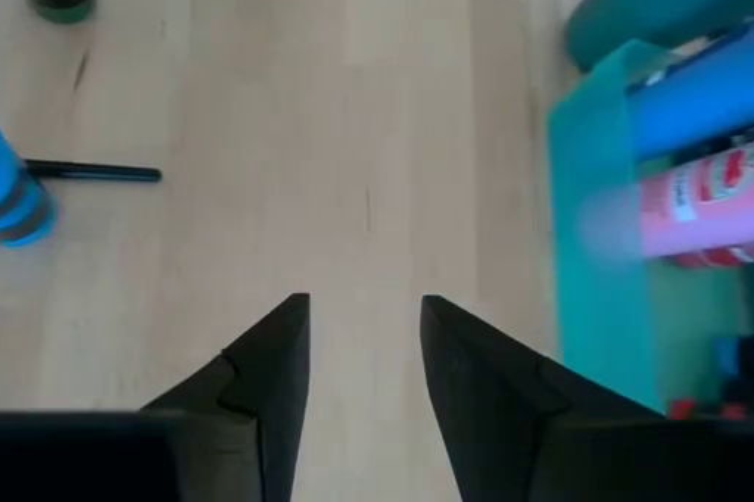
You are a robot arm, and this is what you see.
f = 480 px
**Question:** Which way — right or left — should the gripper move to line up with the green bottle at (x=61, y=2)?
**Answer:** Left

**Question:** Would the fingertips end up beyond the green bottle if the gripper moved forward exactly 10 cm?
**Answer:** No

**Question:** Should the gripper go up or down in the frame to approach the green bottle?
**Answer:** Up

